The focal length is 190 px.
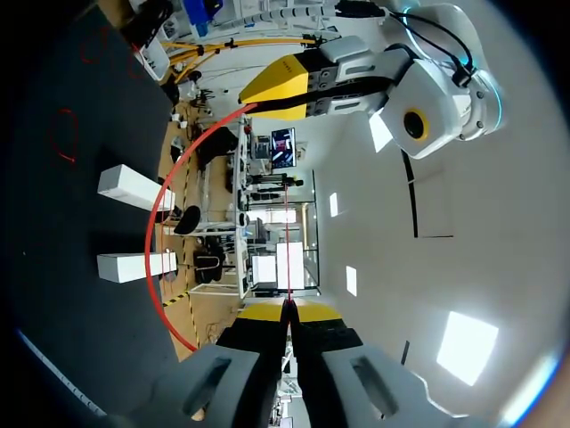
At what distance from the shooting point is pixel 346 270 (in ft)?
13.301

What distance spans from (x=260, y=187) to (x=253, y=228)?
6.291 feet

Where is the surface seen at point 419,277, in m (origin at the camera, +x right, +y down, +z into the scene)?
(1.378, 0.634, 1.582)

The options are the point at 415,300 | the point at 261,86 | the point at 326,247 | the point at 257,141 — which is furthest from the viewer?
the point at 326,247

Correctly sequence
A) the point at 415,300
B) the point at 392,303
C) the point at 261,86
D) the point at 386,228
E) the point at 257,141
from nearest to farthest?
the point at 261,86
the point at 415,300
the point at 392,303
the point at 386,228
the point at 257,141

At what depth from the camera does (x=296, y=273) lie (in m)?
2.342

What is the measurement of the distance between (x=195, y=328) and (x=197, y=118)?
2984mm

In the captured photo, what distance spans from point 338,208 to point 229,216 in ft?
8.729

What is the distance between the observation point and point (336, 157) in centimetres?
459.4

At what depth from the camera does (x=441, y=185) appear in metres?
1.251

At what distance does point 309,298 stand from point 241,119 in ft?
15.293

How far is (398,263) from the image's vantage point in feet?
6.617

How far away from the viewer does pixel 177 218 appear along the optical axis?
74.91 inches

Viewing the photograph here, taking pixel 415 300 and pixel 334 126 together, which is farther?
pixel 334 126

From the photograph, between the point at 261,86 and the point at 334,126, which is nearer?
the point at 261,86

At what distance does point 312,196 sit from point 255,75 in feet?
13.926

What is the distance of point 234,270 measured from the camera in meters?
3.836

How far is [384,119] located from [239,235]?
80.70 inches

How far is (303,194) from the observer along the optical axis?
5.914 metres

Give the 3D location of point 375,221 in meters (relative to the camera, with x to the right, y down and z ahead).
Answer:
(1.322, 0.052, 2.689)

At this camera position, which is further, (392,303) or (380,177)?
(380,177)

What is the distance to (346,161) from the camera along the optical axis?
3.861m

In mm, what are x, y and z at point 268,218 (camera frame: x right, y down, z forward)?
(-653, -6, 5778)
